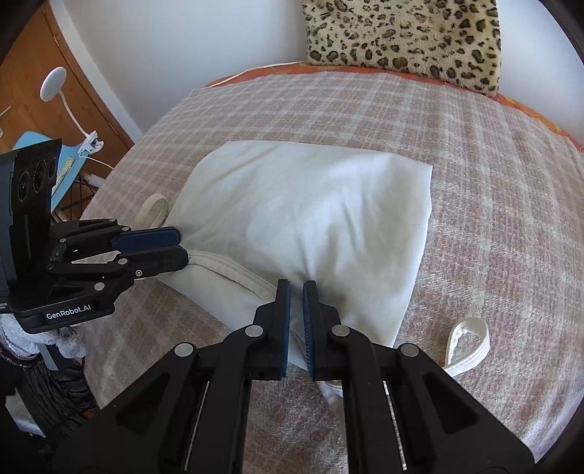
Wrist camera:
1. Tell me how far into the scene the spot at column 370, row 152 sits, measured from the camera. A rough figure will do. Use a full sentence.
As far as I can tell, the spot at column 370, row 152 is 15 centimeters from the camera.
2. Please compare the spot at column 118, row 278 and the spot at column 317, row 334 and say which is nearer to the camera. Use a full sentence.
Of the spot at column 118, row 278 and the spot at column 317, row 334, the camera is closer to the spot at column 317, row 334.
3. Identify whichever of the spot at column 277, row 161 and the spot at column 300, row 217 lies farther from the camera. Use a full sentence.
Of the spot at column 277, row 161 and the spot at column 300, row 217, the more distant from the viewpoint is the spot at column 277, row 161.
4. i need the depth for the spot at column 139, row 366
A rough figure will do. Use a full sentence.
The image puts the spot at column 139, row 366 at a depth of 13 centimeters.
